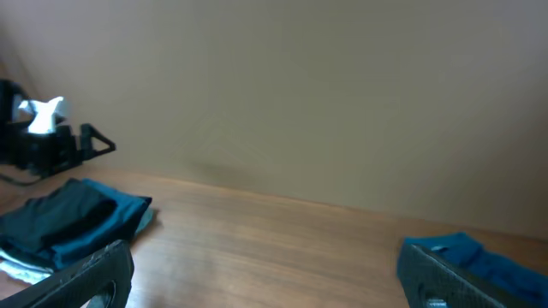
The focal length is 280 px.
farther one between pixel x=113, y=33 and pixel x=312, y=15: Pixel x=113, y=33.
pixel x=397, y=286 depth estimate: 59 cm.
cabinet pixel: Cabinet not found.
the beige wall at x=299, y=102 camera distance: 65 cm.
